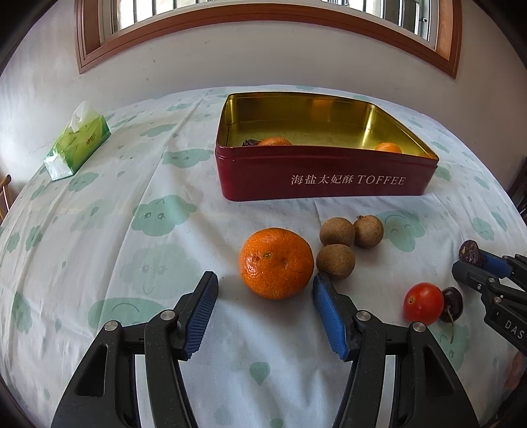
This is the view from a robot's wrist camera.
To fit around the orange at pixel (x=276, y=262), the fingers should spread four centimetres.
